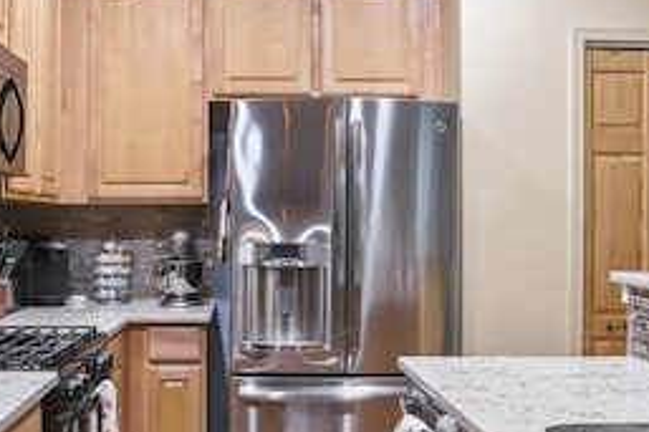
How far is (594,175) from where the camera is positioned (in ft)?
11.4

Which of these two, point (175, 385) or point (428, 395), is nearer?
point (428, 395)

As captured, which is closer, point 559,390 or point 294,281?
point 559,390

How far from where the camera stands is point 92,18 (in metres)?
3.58

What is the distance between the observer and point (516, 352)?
3376mm

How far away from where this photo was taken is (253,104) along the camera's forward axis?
3.18 m

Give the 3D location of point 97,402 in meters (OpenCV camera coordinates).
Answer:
(-0.69, 0.56, 2.38)

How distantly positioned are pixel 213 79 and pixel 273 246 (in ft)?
2.98

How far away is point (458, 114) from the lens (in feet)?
11.0

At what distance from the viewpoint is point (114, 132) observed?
3.59 metres

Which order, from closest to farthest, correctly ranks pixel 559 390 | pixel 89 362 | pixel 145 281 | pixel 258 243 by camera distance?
pixel 559 390
pixel 89 362
pixel 258 243
pixel 145 281

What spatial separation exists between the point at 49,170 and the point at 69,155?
0.28 m

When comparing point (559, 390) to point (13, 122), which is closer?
point (559, 390)

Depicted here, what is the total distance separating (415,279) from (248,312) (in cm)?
67

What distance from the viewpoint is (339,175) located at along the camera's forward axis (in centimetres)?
320

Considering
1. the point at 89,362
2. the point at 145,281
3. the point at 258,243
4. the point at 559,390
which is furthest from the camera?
the point at 145,281

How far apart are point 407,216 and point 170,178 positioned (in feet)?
3.62

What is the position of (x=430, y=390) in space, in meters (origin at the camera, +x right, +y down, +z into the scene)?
(0.23, 0.39, 1.86)

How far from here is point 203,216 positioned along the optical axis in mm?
3989

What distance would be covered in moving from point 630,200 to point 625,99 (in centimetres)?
42

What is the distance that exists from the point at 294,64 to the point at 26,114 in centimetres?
132

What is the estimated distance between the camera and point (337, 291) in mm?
3189

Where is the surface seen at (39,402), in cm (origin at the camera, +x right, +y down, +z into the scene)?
(-68, 45, 187)
